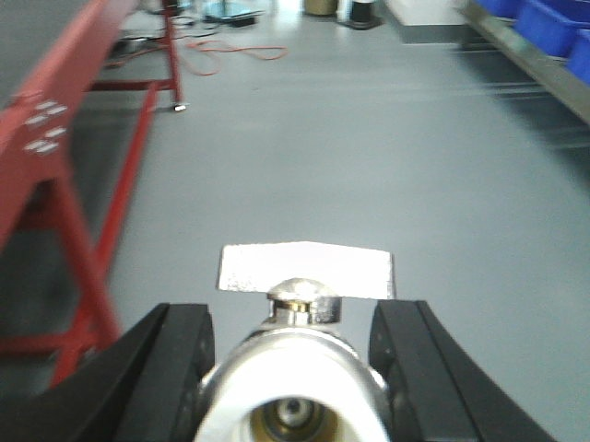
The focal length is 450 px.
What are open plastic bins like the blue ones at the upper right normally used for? Storing or sorting small items
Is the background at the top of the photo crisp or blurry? Slightly blurry
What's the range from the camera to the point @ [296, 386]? 0.09 m
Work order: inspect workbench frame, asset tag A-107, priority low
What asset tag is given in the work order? A-107
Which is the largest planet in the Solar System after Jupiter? Saturn
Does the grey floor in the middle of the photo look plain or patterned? Mostly plain
